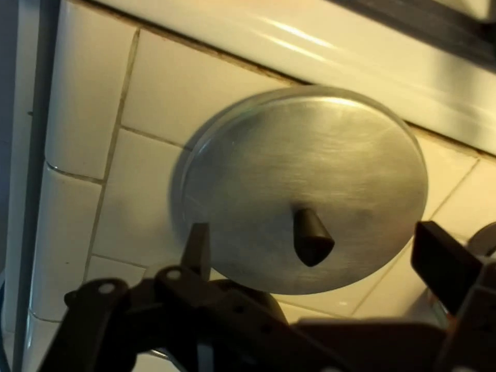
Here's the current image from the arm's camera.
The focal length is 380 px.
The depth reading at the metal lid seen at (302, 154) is 20.9 cm.
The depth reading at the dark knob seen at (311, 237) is 19.7 cm.
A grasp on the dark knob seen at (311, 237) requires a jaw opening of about 1.9 cm.
